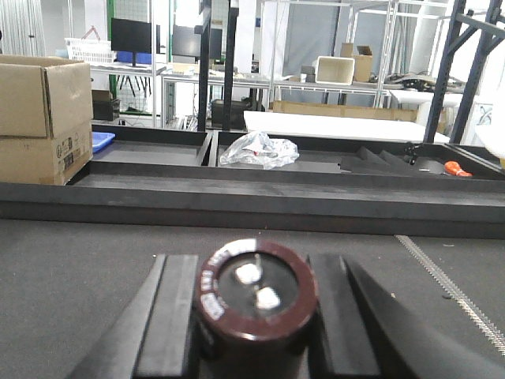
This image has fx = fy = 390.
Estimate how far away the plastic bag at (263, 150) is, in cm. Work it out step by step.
True span ≈ 28.0 cm
Edge pixels: (227, 148), (298, 152)
Span in the image = sqrt((298 - 227)^2 + (152 - 148)^2) = 71 px
Depth = focal length * true span / span in the image = 390 * 28.0 / 71 = 153.8 cm
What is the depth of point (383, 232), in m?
0.822
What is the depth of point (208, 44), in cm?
162.1
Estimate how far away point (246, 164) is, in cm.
145.4
